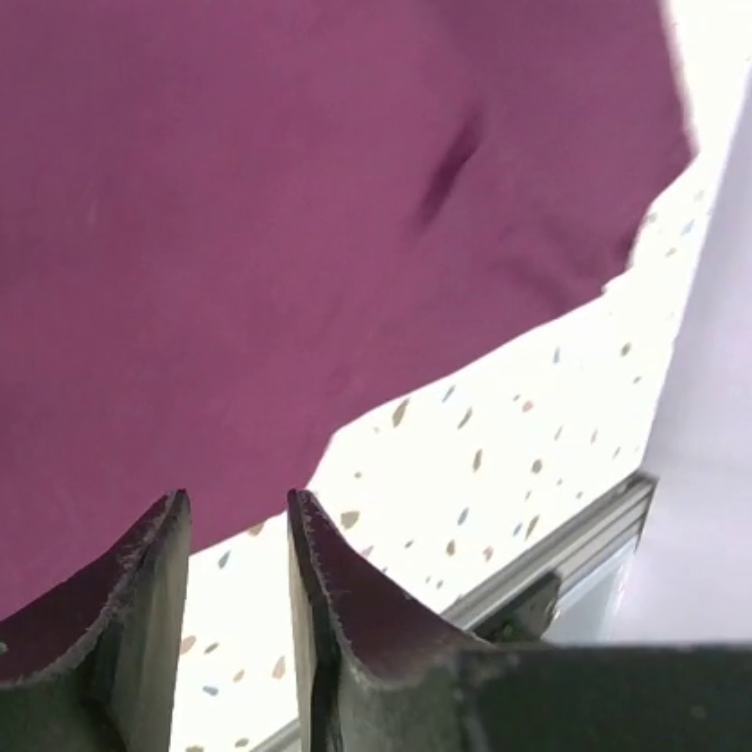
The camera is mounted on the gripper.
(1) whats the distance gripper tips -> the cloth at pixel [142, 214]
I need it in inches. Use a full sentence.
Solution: The gap between the jaw tips and the cloth at pixel [142, 214] is about 5.6 in.
